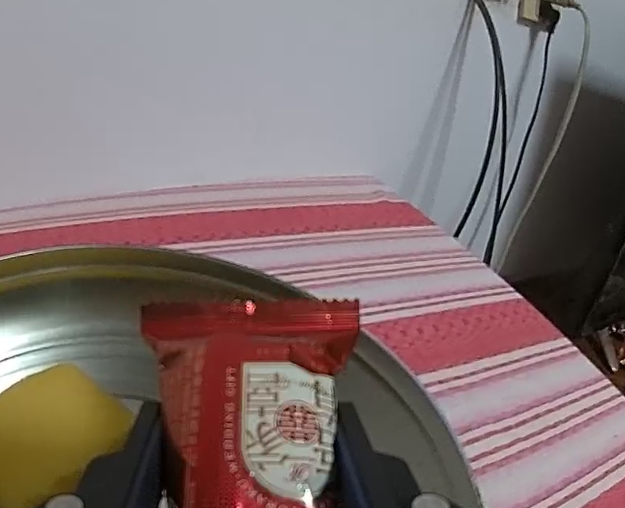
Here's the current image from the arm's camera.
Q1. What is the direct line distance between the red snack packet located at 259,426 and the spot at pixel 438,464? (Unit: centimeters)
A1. 9.6

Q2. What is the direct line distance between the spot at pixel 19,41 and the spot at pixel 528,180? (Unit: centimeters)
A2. 68.6

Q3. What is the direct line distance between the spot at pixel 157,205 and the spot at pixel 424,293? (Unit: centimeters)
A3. 24.4

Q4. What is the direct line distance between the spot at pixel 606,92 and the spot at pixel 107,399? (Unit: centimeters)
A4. 84.5

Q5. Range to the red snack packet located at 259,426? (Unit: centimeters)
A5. 9.5

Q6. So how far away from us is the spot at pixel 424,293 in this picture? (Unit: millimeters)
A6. 356

